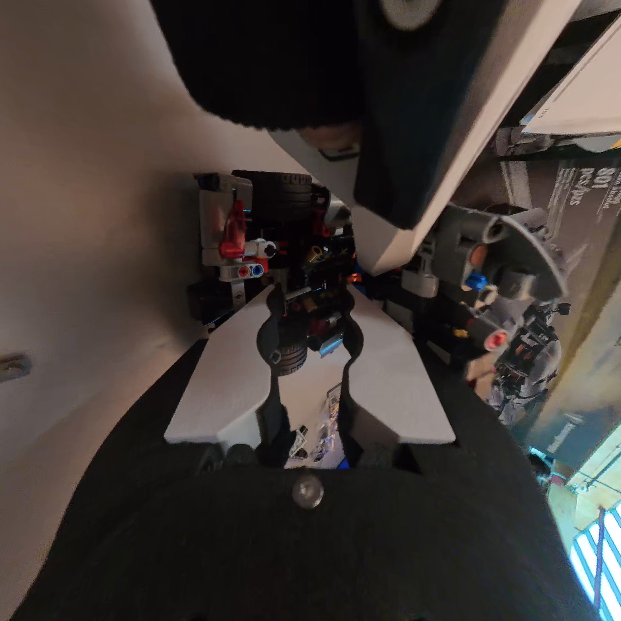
Seen from the camera, the surface at (224, 158) lies at a depth of 5.7 inches.
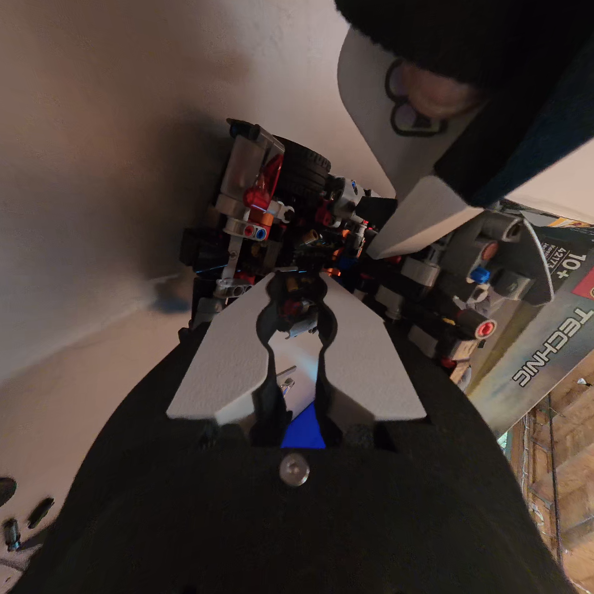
Seen from the camera, the surface at (317, 96) lies at a depth of 6.4 inches.
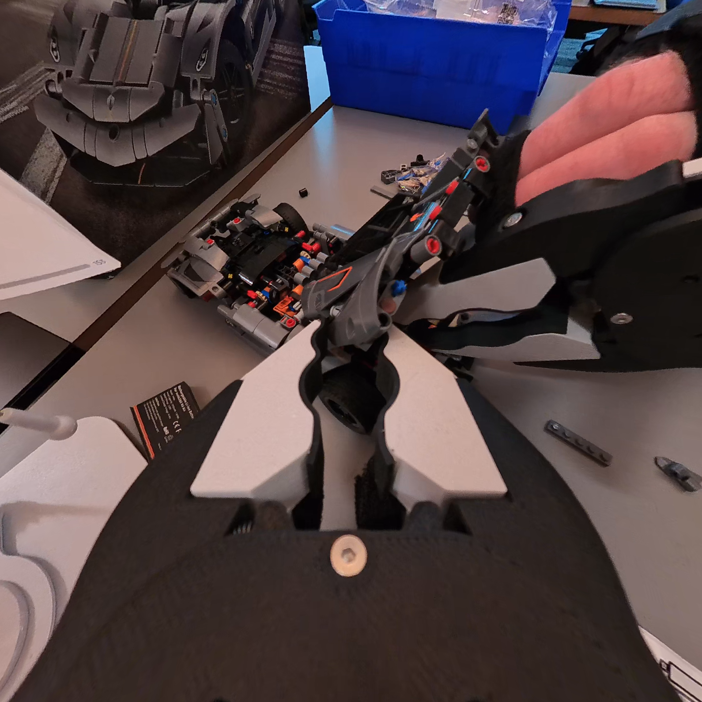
Seen from the camera, the surface at (246, 518) lies at a depth of 2.5 inches.
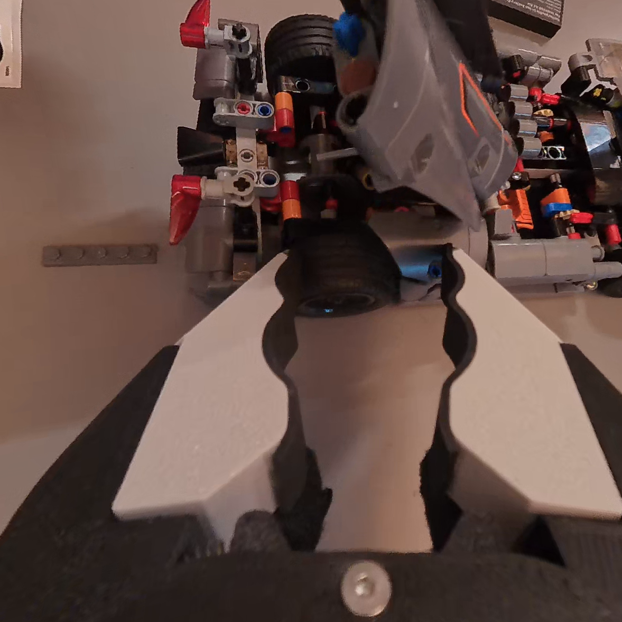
Seen from the camera, the surface at (267, 87) lies at a depth of 6.5 inches.
